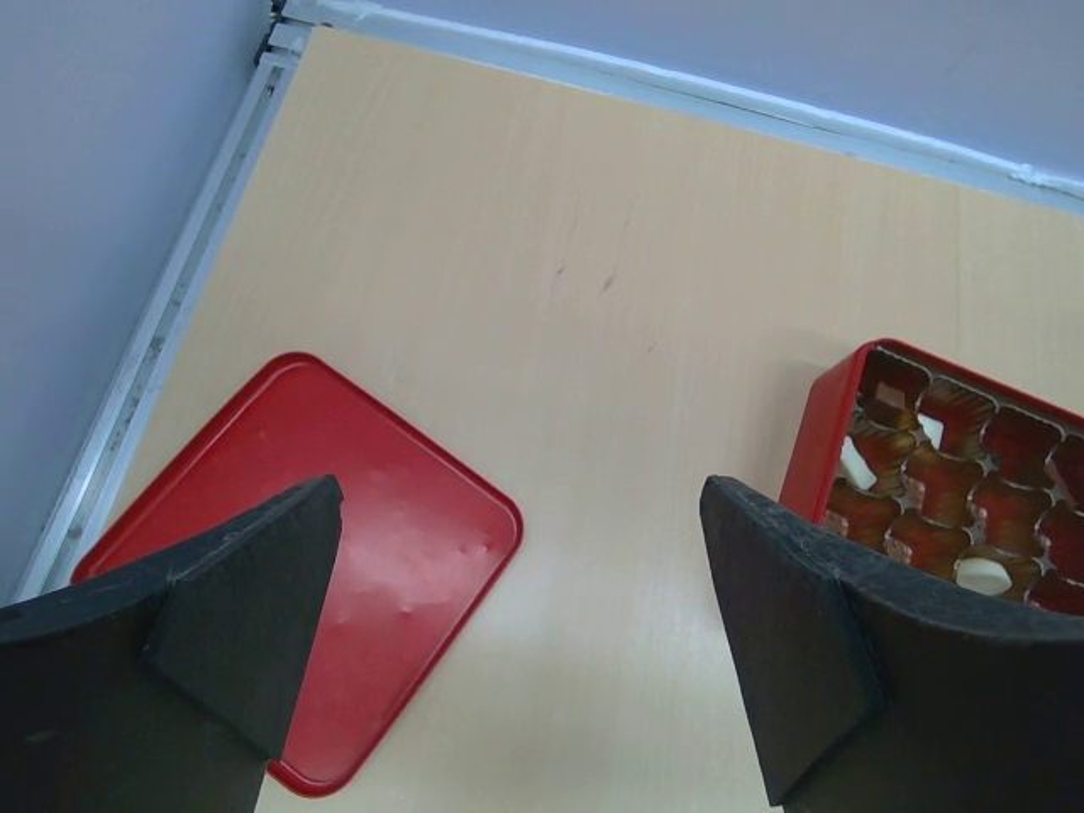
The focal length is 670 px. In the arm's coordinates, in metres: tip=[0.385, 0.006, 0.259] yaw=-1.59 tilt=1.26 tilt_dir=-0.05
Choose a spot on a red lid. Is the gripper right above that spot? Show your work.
Red lid: pixel (431, 532)
Spot straight below the gripper: (492, 600)
Offset right in the image ≈ -0.036 m
Offset up in the image ≈ 0.037 m
Image right, in the arm's axes = (cos(yaw), sin(yaw)) = (cos(-1.59), sin(-1.59)) = (-0.019, -1.000)
Image up, in the arm's axes = (-sin(yaw), cos(yaw)) = (1.000, -0.019)
Move = offset right × image right + offset up × image up = -0.036 × (-0.019, -1.000) + 0.037 × (1.000, -0.019) = (0.038, 0.035) m
Target = tip + move = (0.385, 0.006) + (0.038, 0.035) = (0.423, 0.041) m
Distance to move = √(0.038² + 0.035²) = 0.052 m
Lined up (within 0.02 m)? 0.052 ≥ 0.02, so no
